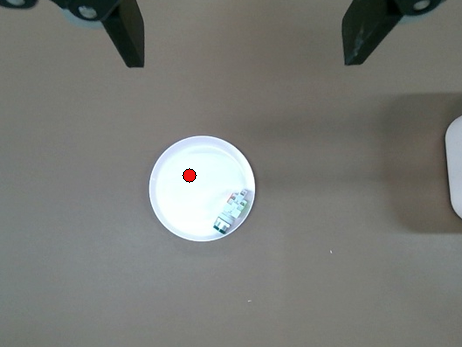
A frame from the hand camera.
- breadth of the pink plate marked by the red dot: 18 cm.
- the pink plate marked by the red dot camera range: 61 cm.
